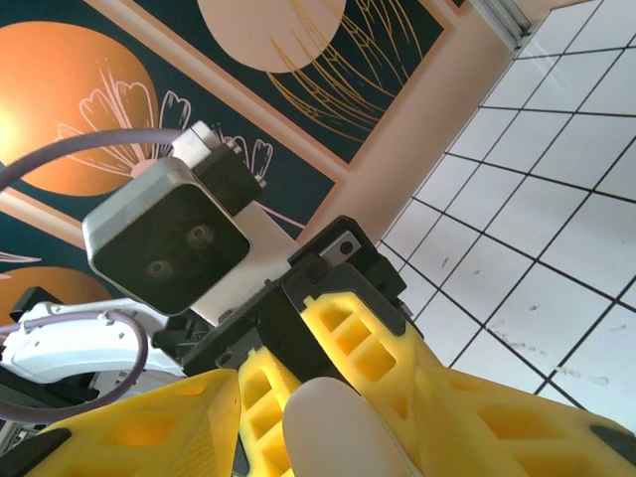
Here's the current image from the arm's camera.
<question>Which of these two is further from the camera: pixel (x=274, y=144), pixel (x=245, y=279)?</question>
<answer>Pixel (x=274, y=144) is further away.</answer>
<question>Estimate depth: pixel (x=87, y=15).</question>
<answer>It's 0.582 m away.</answer>
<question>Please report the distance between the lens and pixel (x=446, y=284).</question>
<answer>It's 0.560 m away.</answer>
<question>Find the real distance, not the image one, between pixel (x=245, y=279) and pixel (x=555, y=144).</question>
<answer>That's roughly 0.526 m.</answer>
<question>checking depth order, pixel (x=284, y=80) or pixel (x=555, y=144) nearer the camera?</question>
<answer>It's pixel (x=555, y=144).</answer>
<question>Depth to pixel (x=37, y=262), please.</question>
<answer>Approximately 0.681 m.</answer>
